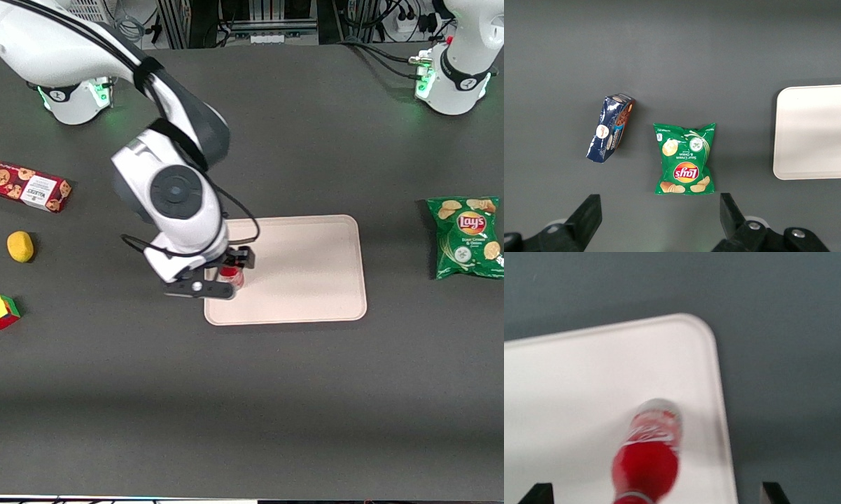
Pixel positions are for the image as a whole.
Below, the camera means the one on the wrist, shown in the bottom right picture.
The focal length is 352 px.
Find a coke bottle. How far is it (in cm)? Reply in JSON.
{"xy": [646, 469], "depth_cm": 24.4}
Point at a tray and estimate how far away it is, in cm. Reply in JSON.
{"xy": [517, 414], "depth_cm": 37.4}
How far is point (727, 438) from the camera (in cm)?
37.3
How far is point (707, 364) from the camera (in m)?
0.360
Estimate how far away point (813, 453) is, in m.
0.376
